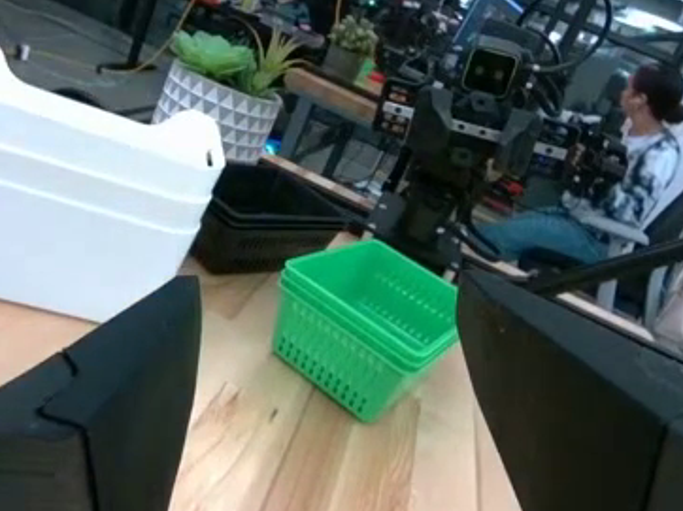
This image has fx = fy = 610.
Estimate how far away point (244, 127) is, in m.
0.665
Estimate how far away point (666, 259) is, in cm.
68.3
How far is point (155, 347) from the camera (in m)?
0.078
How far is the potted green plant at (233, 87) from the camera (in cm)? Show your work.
Actual size ≈ 12.3 cm
Edges: (175, 63), (279, 106)
Apparent size = sqrt((279 - 175)^2 + (106 - 63)^2) = 113 px
Distance from the camera = focal length * actual size / apparent size = 610 * 12.3 / 113 = 66.4 cm
